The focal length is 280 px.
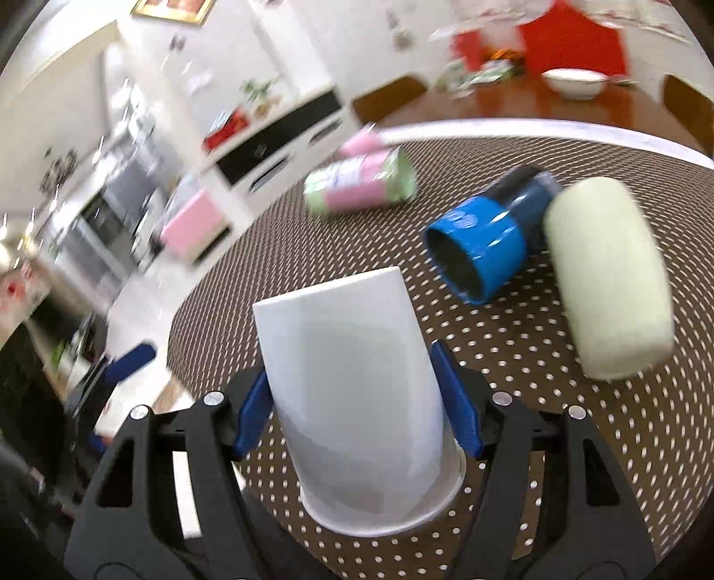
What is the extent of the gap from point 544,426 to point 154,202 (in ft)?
14.191

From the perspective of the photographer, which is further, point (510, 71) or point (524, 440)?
point (510, 71)

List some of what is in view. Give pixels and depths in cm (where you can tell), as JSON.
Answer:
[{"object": "dotted tablecloth", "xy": [535, 379], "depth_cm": 13.7}, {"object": "pale green roll", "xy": [607, 277]}, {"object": "white paper cup", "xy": [357, 401], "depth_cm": 8.1}]

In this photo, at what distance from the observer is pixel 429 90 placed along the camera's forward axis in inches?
31.85

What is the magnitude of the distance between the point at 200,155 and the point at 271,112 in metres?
0.451

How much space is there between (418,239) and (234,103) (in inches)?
62.26

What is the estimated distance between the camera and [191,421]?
62 millimetres

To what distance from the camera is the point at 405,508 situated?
2.92 inches

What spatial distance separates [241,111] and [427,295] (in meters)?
1.477

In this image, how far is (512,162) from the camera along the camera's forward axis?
0.301 metres

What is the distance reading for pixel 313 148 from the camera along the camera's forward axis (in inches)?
53.85

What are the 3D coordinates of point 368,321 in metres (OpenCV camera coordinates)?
(0.003, 0.015, 0.087)

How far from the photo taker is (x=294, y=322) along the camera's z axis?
8.7 cm

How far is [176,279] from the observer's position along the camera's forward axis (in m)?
2.385

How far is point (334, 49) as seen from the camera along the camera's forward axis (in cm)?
113.4

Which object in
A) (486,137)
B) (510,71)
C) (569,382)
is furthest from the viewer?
(510,71)

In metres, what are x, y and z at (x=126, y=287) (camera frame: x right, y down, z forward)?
(-3.480, 0.173, 3.032)

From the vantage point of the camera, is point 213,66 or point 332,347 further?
point 213,66
